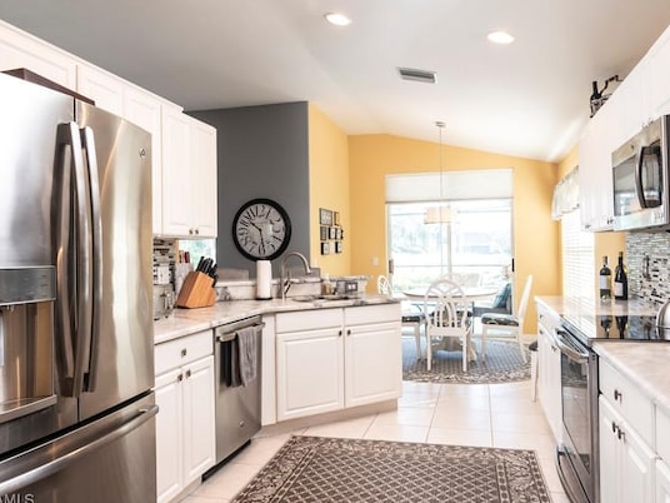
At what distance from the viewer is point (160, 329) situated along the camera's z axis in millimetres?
2357

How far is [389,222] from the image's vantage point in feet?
23.5

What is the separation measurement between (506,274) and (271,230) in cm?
341

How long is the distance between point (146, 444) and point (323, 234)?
4211 millimetres

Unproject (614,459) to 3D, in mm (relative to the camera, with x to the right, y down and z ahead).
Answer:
(975, 726, 1648)

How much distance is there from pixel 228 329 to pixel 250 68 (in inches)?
108

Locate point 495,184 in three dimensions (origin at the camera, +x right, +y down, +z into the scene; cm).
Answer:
(230, -96, 681)

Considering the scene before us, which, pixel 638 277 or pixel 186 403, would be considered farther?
pixel 638 277

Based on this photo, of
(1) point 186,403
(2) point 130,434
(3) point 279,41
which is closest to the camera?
(2) point 130,434

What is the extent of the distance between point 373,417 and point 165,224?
2087 millimetres

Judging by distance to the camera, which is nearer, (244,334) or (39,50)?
(39,50)

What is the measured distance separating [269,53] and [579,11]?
251 cm

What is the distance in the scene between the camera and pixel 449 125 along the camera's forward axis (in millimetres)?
5806

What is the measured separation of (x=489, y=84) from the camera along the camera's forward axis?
13.2ft

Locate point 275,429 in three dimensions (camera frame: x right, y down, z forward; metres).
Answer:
(-0.41, 1.24, 3.37)

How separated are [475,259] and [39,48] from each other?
5.97 meters

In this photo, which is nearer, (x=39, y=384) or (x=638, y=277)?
(x=39, y=384)

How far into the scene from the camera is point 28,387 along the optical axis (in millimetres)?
1331

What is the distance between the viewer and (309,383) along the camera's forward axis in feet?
11.1

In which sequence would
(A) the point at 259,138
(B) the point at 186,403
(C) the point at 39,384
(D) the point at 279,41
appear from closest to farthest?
(C) the point at 39,384 < (B) the point at 186,403 < (D) the point at 279,41 < (A) the point at 259,138

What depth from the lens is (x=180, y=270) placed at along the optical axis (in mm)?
3507

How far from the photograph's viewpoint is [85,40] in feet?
12.8

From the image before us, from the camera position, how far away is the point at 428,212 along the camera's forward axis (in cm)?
609
